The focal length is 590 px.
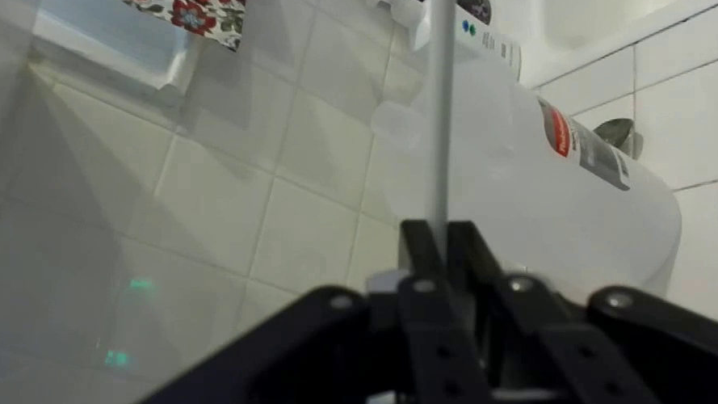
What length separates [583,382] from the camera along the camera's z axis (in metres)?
0.092

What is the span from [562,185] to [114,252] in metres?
0.375

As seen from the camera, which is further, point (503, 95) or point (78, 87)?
point (78, 87)

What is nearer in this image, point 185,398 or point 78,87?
point 185,398

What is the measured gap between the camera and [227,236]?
0.583 meters

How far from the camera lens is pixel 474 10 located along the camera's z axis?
0.808 meters

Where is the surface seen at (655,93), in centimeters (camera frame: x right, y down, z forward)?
(27.3, -10.1, 55.9)

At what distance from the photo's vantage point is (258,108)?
634 mm

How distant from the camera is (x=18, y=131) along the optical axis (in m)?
0.492

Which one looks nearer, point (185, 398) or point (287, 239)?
point (185, 398)

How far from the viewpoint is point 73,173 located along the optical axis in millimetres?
511

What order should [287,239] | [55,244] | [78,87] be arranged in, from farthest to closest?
[287,239] → [78,87] → [55,244]

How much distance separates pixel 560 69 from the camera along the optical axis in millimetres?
675

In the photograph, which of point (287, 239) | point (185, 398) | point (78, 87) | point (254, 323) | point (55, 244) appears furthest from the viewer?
point (287, 239)

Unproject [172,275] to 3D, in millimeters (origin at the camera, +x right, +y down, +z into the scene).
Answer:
(-173, 69, 543)

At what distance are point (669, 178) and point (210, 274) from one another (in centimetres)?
41.9

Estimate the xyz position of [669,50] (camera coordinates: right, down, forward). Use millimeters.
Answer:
(288, -141, 562)

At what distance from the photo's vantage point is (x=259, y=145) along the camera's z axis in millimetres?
626

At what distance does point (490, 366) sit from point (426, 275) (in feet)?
0.079

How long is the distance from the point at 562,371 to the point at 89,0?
1.825 feet

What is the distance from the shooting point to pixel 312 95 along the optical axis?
682 mm

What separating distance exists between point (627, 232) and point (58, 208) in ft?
1.519

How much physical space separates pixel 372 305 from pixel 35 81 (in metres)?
0.492
